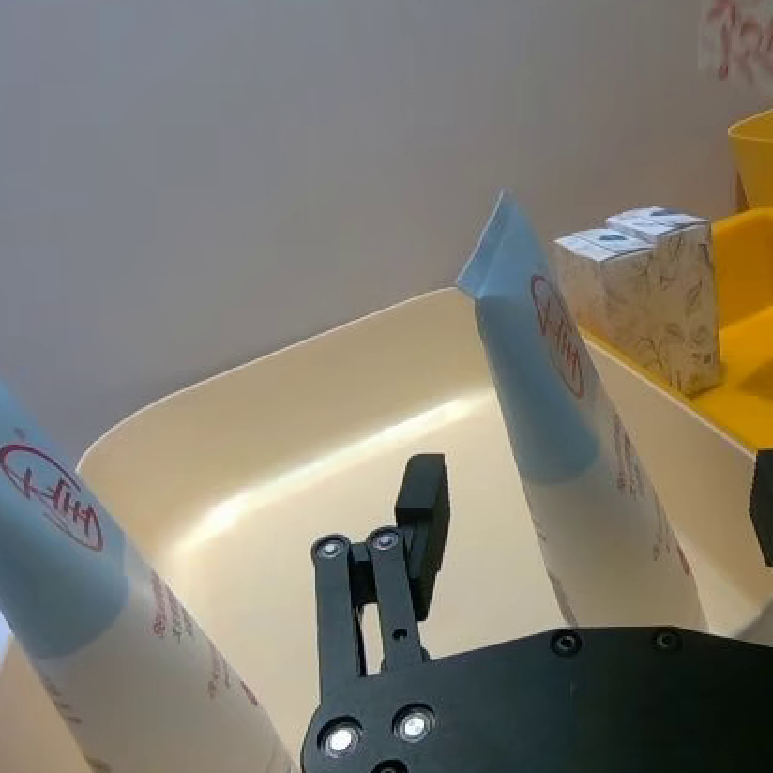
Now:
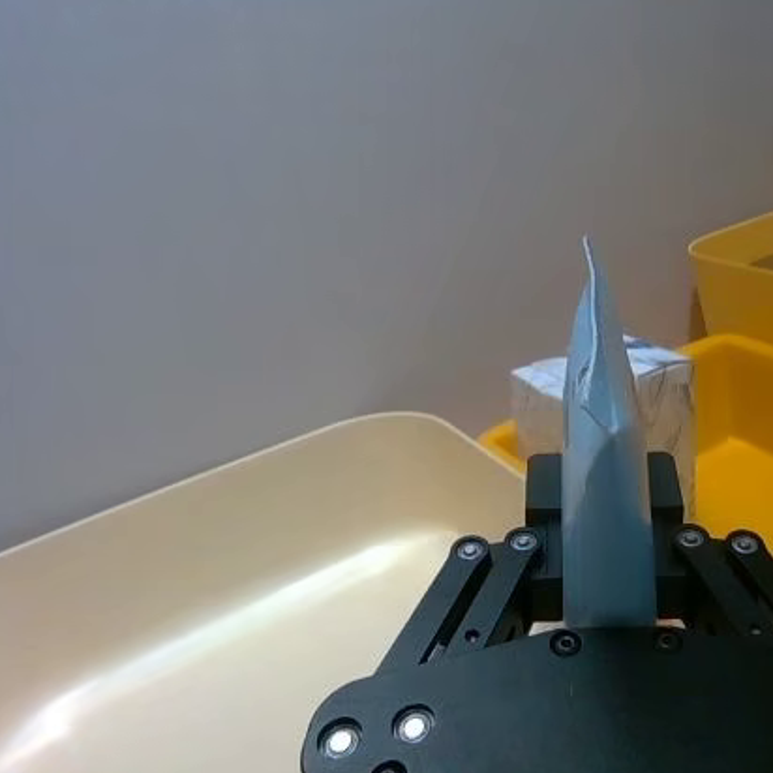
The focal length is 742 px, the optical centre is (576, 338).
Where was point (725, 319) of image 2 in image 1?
[763, 194]
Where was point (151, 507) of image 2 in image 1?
[276, 362]
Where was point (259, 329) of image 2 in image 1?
[349, 216]
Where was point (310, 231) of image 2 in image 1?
[384, 132]
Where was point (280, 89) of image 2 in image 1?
[349, 9]
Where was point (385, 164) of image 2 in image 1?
[443, 69]
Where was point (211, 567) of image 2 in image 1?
[325, 411]
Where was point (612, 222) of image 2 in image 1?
[655, 110]
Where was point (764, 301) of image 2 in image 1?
out of view
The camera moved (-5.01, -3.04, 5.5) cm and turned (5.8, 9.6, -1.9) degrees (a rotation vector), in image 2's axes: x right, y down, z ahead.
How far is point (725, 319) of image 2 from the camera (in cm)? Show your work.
In image 1: (763, 194)
Lens distortion: small
With the camera's turn undone = (763, 194) rotated by (-5.8, -9.6, 1.9) degrees = (636, 278)
Shift in x = 636 - 725 = -89 px
Pixels from centre = 636 - 576 = 60 px
Depth = (focal length * move right - pixels from centre * move ahead) / shift = (742 * (-5.01) - 60 * 5.5) / (-89) = (-3717.42 - 330) / (-89) = -4047.42 / (-89) = 45.5 cm
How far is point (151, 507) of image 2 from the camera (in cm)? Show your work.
In image 1: (276, 362)
Lens distortion: small
With the camera's turn undone = (276, 362) rotated by (-5.8, -9.6, 1.9) degrees = (114, 430)
Shift in y = 430 - 507 = -77 px
Pixels from centre = 430 - 338 = 92 px
Depth = (focal length * move down - pixels from centre * move ahead) / shift = (742 * (-3.04) - 92 * 5.5) / (-77) = (-2255.68 - 506) / (-77) = -2761.68 / (-77) = 35.9 cm
